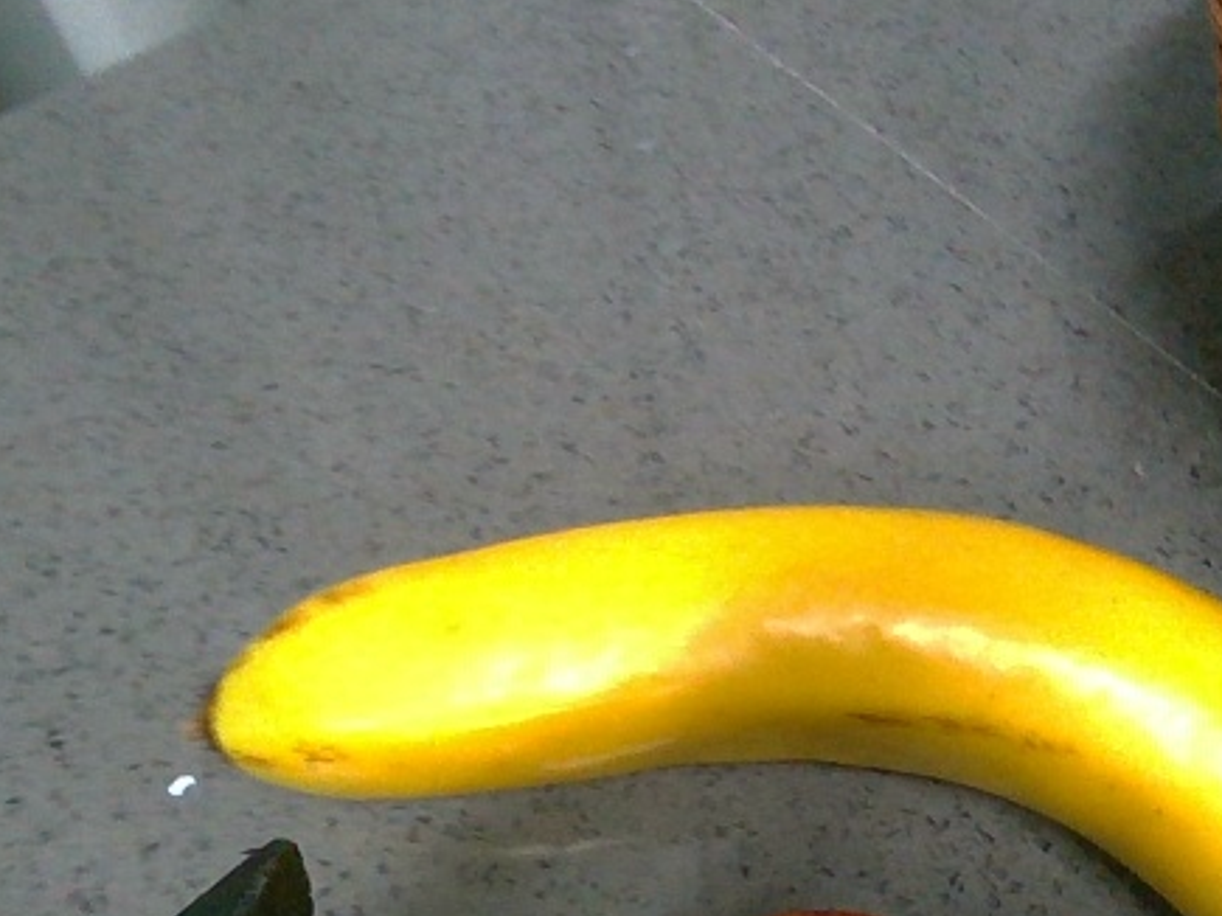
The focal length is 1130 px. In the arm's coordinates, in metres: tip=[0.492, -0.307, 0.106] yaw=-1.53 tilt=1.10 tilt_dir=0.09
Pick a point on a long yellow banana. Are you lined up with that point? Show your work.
Long yellow banana: pixel (1009, 661)
Spot straight below the gripper: (754, 902)
Offset right in the image ≈ 0.035 m
Offset up in the image ≈ 0.039 m
Image right, in the arm's axes = (cos(yaw), sin(yaw)) = (cos(-1.53), sin(-1.53)) = (0.041, -0.999)
Image up, in the arm's axes = (-sin(yaw), cos(yaw)) = (0.999, 0.041)
Move = offset right × image right + offset up × image up = 0.035 × (0.041, -0.999) + 0.039 × (0.999, 0.041) = (0.040, -0.033) m
Target = tip + move = (0.492, -0.307) + (0.040, -0.033) = (0.532, -0.340) m
Length of the move = √(0.040² + (-0.033)²) = 0.052 m
Lined up (within 0.02 m)? 0.052 ≥ 0.02, so no
